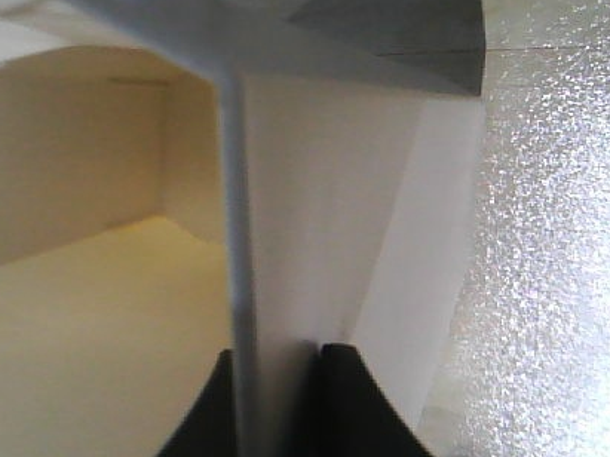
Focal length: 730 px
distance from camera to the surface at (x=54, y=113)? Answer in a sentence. The surface at (x=54, y=113) lies at roughly 0.468 m from the camera.
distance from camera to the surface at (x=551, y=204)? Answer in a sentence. The distance between the camera and the surface at (x=551, y=204) comes out to 0.569 m.
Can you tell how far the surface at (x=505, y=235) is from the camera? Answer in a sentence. From the lens, the surface at (x=505, y=235) is about 0.581 m away.
